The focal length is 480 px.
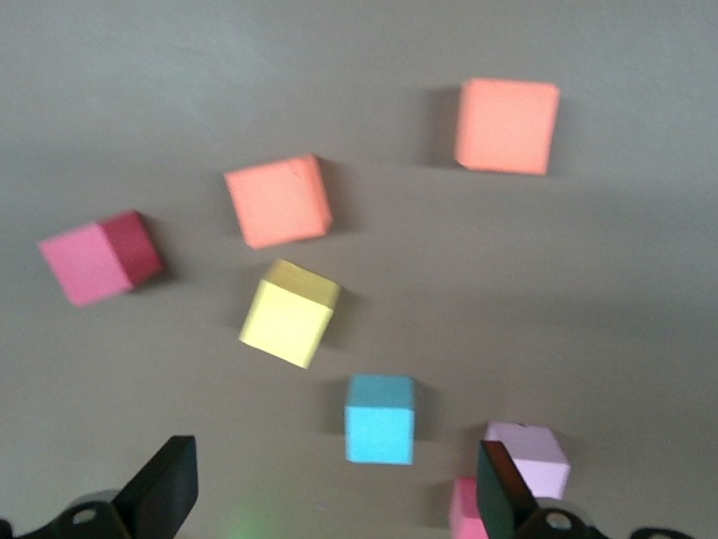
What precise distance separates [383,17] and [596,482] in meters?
0.512

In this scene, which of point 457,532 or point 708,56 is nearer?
point 708,56

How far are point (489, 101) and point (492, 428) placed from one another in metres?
0.323

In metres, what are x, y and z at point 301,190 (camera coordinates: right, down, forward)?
(-0.044, -0.061, 0.375)

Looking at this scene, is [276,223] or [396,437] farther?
[396,437]

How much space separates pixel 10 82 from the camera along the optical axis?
1.386 ft

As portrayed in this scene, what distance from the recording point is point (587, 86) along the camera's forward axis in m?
0.392

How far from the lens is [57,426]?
1.751 ft

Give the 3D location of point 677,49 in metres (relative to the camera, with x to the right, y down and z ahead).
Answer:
(0.255, -0.175, 0.379)

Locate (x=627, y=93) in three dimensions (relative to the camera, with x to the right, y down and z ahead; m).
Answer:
(0.221, -0.145, 0.391)

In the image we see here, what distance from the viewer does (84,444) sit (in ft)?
1.769

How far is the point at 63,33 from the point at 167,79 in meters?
0.091

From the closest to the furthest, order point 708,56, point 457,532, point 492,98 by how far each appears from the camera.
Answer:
point 492,98 → point 708,56 → point 457,532

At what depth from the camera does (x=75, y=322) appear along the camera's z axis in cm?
49.2

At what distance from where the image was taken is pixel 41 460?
0.550m

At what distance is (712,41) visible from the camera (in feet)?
1.232

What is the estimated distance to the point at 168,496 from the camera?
12.8cm

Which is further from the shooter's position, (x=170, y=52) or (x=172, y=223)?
(x=172, y=223)

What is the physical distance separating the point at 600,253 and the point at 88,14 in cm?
48.6

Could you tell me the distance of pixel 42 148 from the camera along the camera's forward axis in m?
0.439

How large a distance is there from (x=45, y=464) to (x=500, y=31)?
2.156 feet

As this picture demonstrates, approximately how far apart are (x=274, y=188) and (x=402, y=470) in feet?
1.118

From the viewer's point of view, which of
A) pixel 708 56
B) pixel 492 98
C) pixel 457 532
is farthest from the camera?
pixel 457 532
